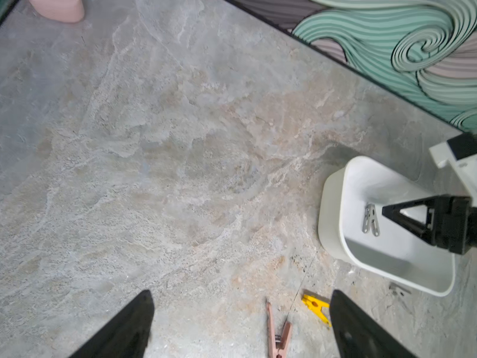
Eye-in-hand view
How far in the gripper's pointing direction does the yellow clothespin seen at (314,303) lie beyond the fingertips?
(A) 0.133 metres
(B) 0.061 metres
-> (A)
Which way and how far, horizontally and vertically, to line the fingers up with the yellow clothespin seen at (314,303)?
(A) left: 0.111 metres, up: 0.205 metres
(B) left: 0.111 metres, down: 0.205 metres
(C) right: 0.111 metres, up: 0.205 metres
(D) right: 0.111 metres, down: 0.205 metres
-> (D)
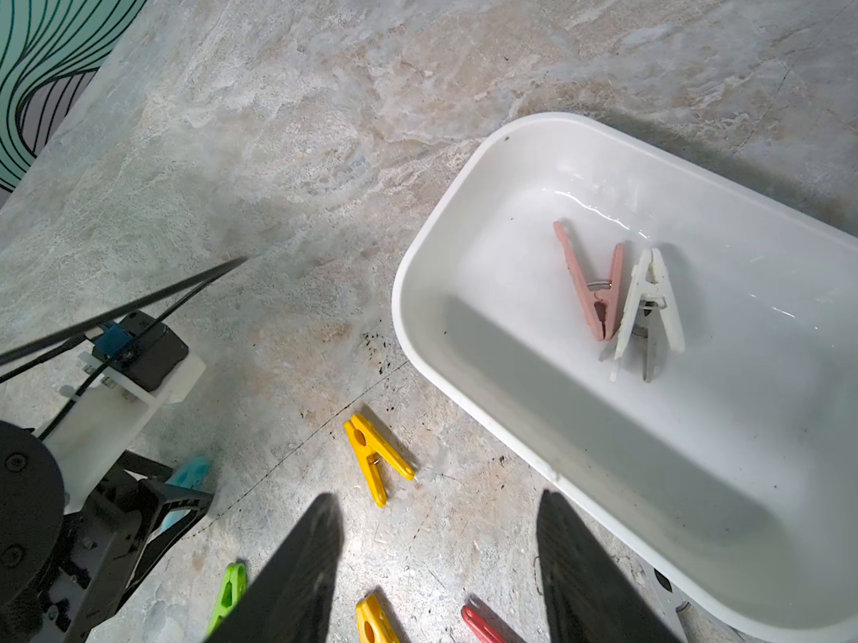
How far in the gripper's pointing direction does the orange-yellow clothespin seen at (367,443) lie beyond the fingertips?
(A) 0.128 metres
(B) 0.198 metres
-> (A)
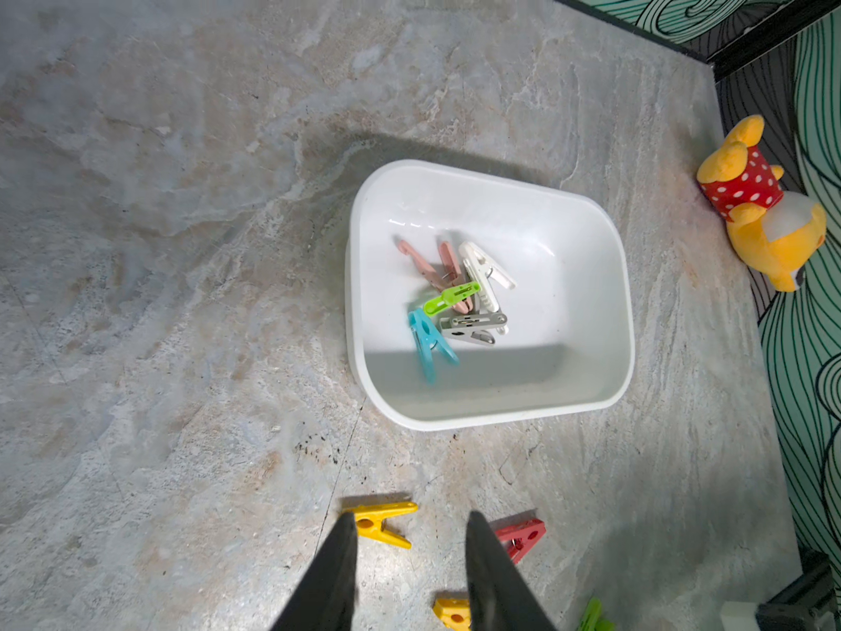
How far in the gripper's pointing direction does the green clothespin seen at (462,292) lie beyond the fingertips?
(A) 0.320 metres
(B) 0.767 metres
(C) 0.496 metres
(D) 0.207 metres
-> (D)
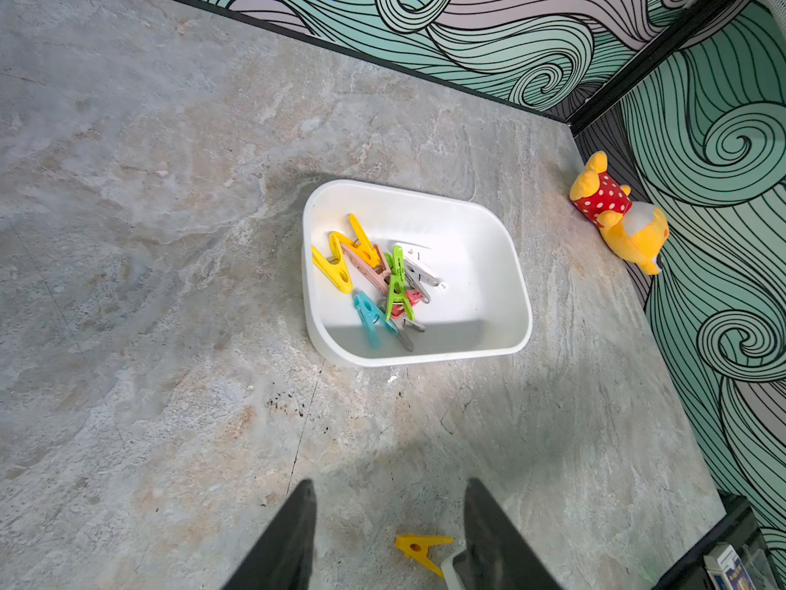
How far in the gripper's pointing direction does the yellow plastic clothespin seen at (414,545) lie beyond the fingertips?
(A) 0.107 metres
(B) 0.200 metres
(C) 0.372 metres
(D) 0.694 metres
-> (A)
